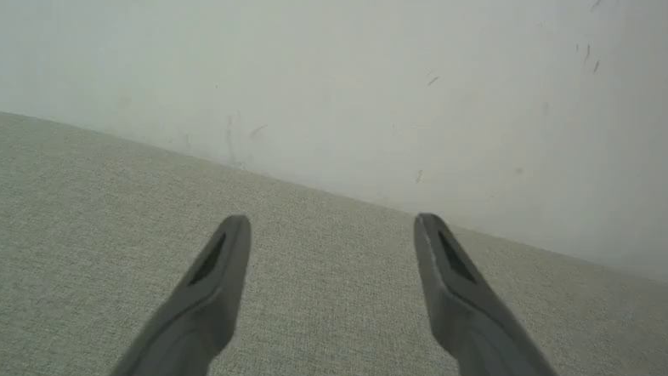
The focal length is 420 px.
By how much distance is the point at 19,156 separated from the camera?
1.152 feet

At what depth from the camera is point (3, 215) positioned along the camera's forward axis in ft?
0.920

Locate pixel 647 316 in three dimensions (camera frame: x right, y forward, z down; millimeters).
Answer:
(273, 358, 112)

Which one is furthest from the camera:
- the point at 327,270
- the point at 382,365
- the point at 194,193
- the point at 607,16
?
the point at 607,16

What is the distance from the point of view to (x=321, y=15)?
475 millimetres

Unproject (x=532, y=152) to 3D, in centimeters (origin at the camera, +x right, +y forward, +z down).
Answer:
(25.6, 53.3, -4.5)

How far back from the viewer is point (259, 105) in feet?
1.751

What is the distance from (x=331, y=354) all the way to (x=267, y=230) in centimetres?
12.4

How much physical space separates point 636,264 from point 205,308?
2.314 ft

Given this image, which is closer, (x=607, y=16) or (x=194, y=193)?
(x=194, y=193)

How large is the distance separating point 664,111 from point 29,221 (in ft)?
2.149

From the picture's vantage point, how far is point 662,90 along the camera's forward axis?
48.1 centimetres

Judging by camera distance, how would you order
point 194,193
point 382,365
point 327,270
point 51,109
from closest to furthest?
point 382,365 < point 327,270 < point 194,193 < point 51,109

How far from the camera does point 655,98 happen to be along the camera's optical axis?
1.594 feet

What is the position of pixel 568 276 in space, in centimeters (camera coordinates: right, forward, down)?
(21.6, 38.4, 8.3)

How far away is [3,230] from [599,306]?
17.69 inches

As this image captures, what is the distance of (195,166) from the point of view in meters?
0.414

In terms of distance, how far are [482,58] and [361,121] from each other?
0.534 ft

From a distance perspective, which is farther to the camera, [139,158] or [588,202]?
[588,202]

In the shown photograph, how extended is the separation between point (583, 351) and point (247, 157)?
0.432 meters

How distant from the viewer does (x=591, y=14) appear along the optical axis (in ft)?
1.470

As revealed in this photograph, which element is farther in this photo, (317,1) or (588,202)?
(588,202)

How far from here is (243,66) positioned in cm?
51.2
